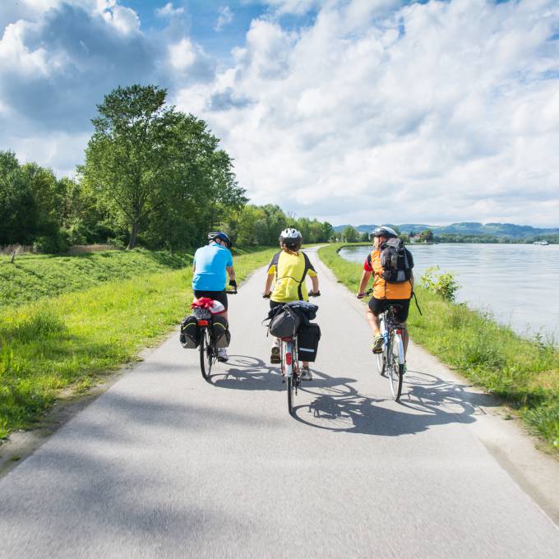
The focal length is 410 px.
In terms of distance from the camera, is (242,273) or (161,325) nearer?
(161,325)

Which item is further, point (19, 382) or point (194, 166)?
point (194, 166)

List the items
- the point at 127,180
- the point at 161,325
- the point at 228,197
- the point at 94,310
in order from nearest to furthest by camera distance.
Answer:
the point at 161,325 < the point at 94,310 < the point at 127,180 < the point at 228,197

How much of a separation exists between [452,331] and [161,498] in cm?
637

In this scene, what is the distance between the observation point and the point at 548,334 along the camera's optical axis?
404 inches

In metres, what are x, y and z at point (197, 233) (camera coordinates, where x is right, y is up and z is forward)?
(-8.95, 5.08, 45.34)

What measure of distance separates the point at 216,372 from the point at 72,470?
2.64m

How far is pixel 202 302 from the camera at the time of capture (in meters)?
5.28

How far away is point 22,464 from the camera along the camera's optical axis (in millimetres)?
3014

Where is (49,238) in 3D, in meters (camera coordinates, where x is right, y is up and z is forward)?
(-17.22, 3.05, 31.05)

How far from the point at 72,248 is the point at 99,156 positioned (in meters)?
7.68

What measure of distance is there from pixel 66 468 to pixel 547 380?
16.6ft

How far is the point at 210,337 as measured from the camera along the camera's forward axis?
17.6 ft

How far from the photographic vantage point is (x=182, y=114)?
36594 millimetres

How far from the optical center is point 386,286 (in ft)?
16.5

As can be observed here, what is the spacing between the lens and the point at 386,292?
503 cm

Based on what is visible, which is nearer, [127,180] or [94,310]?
[94,310]

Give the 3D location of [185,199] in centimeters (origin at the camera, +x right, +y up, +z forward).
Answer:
(-895, 762, 3938)

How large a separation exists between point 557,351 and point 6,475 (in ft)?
22.9

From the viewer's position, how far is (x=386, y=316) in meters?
5.14

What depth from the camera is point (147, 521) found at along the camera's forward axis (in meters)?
2.38

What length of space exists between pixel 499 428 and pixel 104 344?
5492 mm

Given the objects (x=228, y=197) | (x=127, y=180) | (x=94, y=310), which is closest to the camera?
(x=94, y=310)
